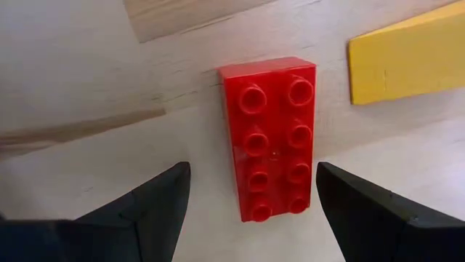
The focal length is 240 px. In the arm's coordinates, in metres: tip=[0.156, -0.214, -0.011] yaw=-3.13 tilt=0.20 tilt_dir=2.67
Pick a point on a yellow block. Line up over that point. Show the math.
Yellow block: at (407, 57)
Where the gripper would land: (255, 174)
Offset right in the image ≈ 0.061 m
Offset up in the image ≈ 0.051 m
Image right, in the arm's axes = (cos(yaw), sin(yaw)) = (cos(-3.13), sin(-3.13)) = (-1.000, -0.012)
Image up, in the arm's axes = (-sin(yaw), cos(yaw)) = (0.012, -1.000)
Move = offset right * image right + offset up * image up = 0.061 * (-1.000, -0.012) + 0.051 * (0.012, -1.000) = (-0.060, -0.052) m
Target = tip + move = (0.156, -0.214) + (-0.060, -0.052) = (0.096, -0.266) m
Distance to move = sqrt((-0.060)^2 + (-0.052)^2) = 0.079 m
Already lined up (within 0.02 m)? 0.079 >= 0.02, so no
